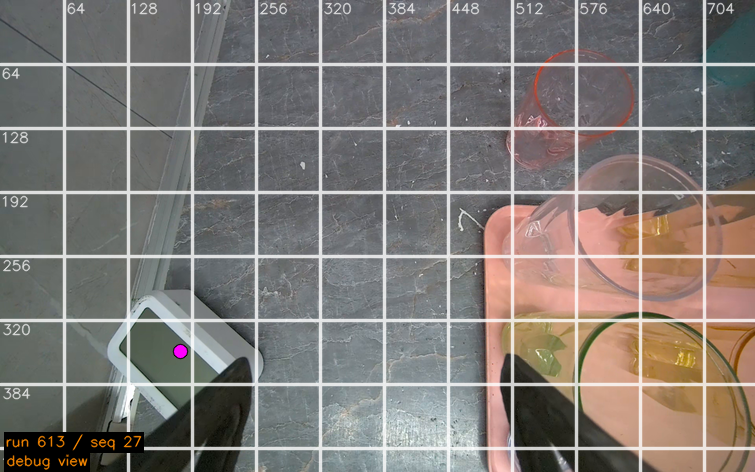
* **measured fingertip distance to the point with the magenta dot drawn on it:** 25 cm.
